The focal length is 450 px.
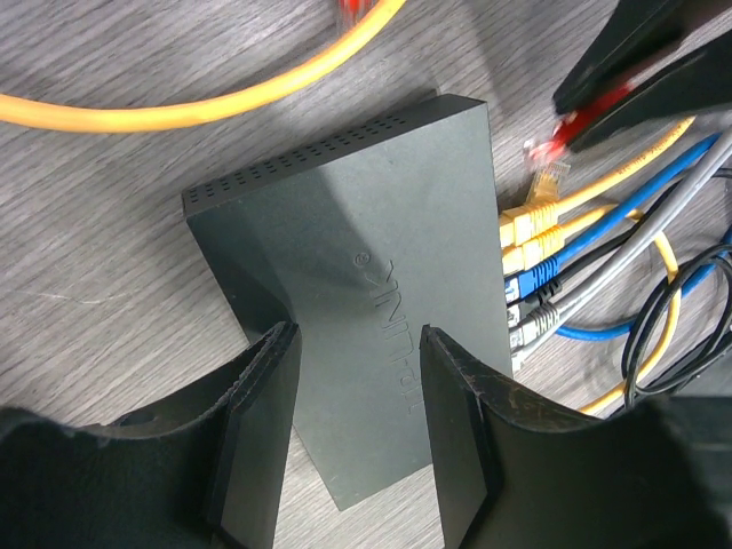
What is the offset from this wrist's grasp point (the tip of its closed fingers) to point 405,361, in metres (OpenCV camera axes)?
(0.019, 0.016, 0.030)

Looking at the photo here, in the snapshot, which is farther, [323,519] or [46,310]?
[323,519]

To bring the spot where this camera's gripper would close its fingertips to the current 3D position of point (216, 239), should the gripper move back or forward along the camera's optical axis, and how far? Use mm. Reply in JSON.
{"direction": "back", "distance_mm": 21}

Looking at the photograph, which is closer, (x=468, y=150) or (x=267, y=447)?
(x=267, y=447)

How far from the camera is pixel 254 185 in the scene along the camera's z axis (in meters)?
0.13

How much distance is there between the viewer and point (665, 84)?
4.38 inches

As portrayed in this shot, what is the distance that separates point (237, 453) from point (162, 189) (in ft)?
0.31

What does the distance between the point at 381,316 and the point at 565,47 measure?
130 millimetres

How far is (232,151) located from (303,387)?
0.09 metres

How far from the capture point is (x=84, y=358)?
153 mm

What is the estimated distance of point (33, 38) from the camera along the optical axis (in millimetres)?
113

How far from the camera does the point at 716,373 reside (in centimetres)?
37.1

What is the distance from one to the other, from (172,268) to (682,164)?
232 millimetres

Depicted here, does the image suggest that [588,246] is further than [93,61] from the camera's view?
Yes

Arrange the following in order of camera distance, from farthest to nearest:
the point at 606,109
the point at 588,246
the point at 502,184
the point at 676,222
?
the point at 676,222
the point at 588,246
the point at 502,184
the point at 606,109

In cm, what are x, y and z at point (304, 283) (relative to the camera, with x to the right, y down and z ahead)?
(-2.0, 0.2, 14.6)

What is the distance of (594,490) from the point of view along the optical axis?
0.04 metres

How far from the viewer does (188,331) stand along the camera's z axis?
16.4 cm

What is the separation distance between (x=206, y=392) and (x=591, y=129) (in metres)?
0.14

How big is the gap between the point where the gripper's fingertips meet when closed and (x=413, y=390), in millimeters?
54

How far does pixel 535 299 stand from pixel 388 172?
0.334 ft

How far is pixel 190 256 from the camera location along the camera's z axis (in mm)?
153

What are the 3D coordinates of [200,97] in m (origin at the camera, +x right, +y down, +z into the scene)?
(-0.050, -0.054, 0.133)

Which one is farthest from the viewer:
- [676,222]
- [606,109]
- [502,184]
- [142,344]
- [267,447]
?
[676,222]

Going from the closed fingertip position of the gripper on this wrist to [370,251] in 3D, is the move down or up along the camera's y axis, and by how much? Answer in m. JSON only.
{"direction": "up", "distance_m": 0.027}

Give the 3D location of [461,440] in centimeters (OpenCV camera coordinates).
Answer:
(1.9, 3.2, 8.8)

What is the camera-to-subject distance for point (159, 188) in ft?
0.46
